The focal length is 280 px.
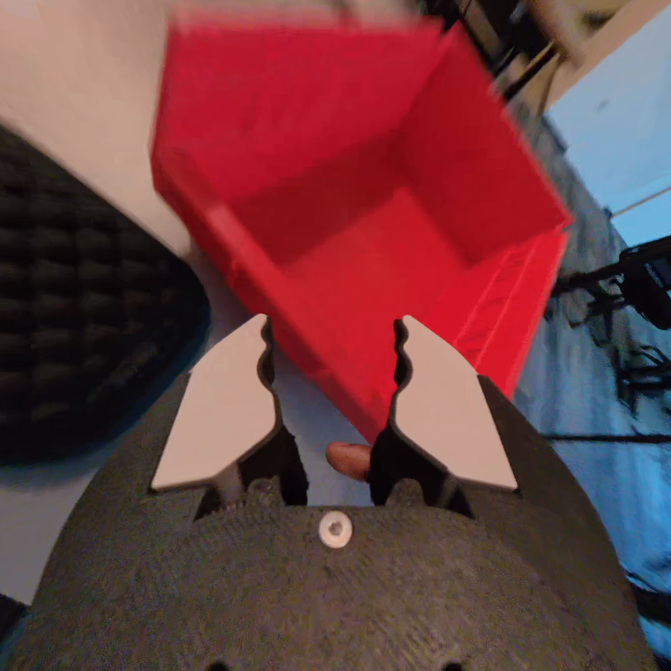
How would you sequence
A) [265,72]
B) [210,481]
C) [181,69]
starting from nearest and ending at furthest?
[210,481] < [181,69] < [265,72]

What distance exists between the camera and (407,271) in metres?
0.290

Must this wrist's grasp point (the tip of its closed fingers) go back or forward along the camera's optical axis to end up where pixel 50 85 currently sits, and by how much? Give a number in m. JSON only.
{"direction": "forward", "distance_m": 0.025}

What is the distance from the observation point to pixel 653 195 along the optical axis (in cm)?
341.3

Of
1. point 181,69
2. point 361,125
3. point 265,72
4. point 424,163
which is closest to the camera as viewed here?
point 181,69

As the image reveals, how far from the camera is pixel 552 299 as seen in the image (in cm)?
215.2

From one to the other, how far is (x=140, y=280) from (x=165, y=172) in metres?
0.057

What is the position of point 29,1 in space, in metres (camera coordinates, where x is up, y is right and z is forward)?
(0.208, -0.191, 0.176)

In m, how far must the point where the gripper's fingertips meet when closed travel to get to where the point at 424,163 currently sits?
0.271

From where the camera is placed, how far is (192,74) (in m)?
0.116

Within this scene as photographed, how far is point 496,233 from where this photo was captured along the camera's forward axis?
0.316 meters

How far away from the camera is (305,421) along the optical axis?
0.195 metres

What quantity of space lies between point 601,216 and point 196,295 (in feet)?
16.981

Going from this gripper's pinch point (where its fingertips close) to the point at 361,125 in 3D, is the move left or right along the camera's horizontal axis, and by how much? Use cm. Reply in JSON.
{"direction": "right", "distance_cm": 2.4}

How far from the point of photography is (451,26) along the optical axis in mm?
1225

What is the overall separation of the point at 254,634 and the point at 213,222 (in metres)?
0.141

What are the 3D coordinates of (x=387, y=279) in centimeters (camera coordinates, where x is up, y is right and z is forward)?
(5.4, 5.0, 27.1)

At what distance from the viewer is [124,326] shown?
0.467 feet

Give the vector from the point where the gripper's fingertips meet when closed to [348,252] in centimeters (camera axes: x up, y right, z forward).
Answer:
(6.7, 1.2, 10.9)

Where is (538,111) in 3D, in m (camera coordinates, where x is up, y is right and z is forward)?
(2.733, 2.473, 3.438)

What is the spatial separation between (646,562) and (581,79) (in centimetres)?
445.8

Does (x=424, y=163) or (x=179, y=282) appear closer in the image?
(x=179, y=282)

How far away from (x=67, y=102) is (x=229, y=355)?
0.210m

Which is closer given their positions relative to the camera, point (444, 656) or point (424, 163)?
point (444, 656)

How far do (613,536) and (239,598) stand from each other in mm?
2543

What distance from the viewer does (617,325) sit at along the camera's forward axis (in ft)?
8.851

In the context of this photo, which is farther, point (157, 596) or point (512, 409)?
point (512, 409)
